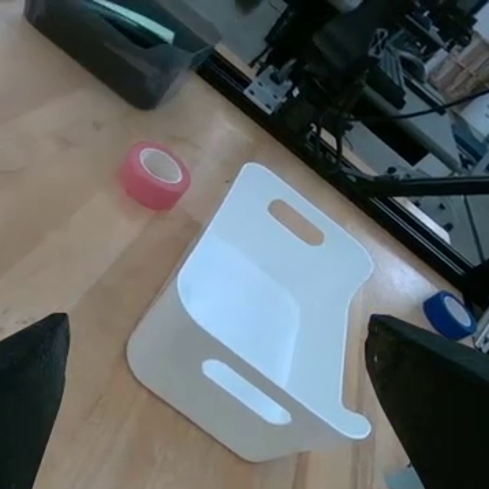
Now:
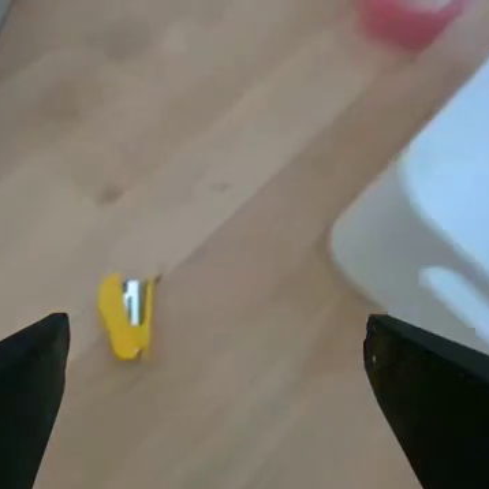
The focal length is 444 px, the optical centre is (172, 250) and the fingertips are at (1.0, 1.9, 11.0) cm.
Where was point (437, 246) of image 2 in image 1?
[207, 342]
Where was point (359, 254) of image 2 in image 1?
[151, 361]
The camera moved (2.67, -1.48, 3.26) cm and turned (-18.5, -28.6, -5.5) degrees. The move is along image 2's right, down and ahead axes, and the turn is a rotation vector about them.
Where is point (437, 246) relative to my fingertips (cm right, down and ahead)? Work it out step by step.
Same point in image 1: (207, 342)
Lens distortion: small
With the camera's turn undone = (207, 342) rotated by (18.5, 28.6, 5.5) degrees = (456, 213)
Disparity in y = 213 - 246 = -33 px
Pixels from centre = 213 - 250 = -37 px
Depth = (focal length * move down - pixels from centre * move ahead) / disparity = (444 * (-1.48) - (-37) * 3.26) / (-33) = (-657.12 - (-120.62)) / (-33) = -536.5 / (-33) = 16.3 cm
Right of the camera = (x - centre x) * depth / focal length = (437 - 172) * 16.3 / 444 = 9.7 cm
Down from the camera = (y - centre y) * depth / focal length = (246 - 250) * 16.3 / 444 = -0.1 cm
Offset = (right, down, depth) - fingertips = (9.7, -0.1, 16.3) - (1.0, 1.9, 11.0) = (8.7, -2.0, 5.3) cm
Between the fingers? no
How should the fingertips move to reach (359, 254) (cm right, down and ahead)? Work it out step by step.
Same point in image 1: (151, 361)
Lens distortion: small
With the camera's turn undone = (151, 361) rotated by (18.5, 28.6, 5.5) degrees = (382, 225)
Disparity in y = 225 - 254 = -29 px
Pixels from centre = 225 - 250 = -25 px
Depth = (focal length * move down - pixels from centre * move ahead) / disparity = (444 * (-1.48) - (-25) * 3.26) / (-29) = (-657.12 - (-81.5)) / (-29) = -575.62 / (-29) = 19.8 cm
Right of the camera = (x - centre x) * depth / focal length = (359 - 172) * 19.8 / 444 = 8.3 cm
Down from the camera = (y - centre y) * depth / focal length = (254 - 250) * 19.8 / 444 = 0.2 cm
Offset = (right, down, depth) - fingertips = (8.3, 0.2, 19.8) - (1.0, 1.9, 11.0) = (7.3, -1.7, 8.8) cm
Between the fingers? no
